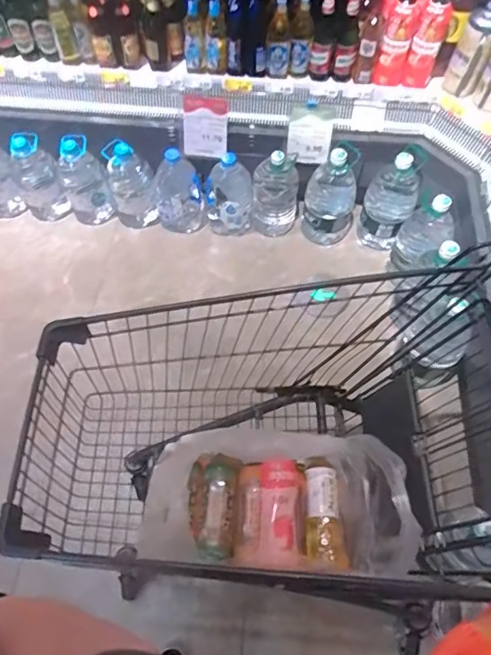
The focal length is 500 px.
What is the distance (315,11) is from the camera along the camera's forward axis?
4.625 feet

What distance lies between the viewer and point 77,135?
5.185 feet

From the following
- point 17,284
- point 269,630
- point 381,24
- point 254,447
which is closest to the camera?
point 254,447

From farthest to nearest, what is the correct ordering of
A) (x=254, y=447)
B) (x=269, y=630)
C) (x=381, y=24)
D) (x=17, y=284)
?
(x=17, y=284) > (x=381, y=24) > (x=269, y=630) > (x=254, y=447)

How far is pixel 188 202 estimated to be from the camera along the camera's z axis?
1718 millimetres

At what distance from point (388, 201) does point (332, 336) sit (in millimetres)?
894

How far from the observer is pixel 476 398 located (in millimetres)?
1203

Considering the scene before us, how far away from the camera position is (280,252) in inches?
68.02

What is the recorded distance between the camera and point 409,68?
1499 millimetres

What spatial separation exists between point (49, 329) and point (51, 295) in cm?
92.2

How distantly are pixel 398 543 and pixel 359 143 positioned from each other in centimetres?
114.2

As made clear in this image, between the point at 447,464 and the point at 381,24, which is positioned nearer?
the point at 447,464

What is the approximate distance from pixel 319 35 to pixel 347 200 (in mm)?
487

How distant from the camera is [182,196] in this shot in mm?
1714

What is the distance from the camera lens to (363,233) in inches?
67.78

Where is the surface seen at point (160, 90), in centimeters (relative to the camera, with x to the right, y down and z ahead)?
(-27.3, -75.6, 160.3)

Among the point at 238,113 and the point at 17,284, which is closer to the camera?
the point at 238,113

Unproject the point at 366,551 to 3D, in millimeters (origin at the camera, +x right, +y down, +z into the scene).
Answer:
(208, 383, 859)

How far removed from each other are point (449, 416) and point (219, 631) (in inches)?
30.86

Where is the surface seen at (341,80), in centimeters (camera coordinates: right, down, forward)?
(29.4, -75.9, 154.0)

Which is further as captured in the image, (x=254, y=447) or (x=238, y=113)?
(x=238, y=113)

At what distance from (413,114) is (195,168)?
705mm

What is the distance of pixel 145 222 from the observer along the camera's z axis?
5.711 ft
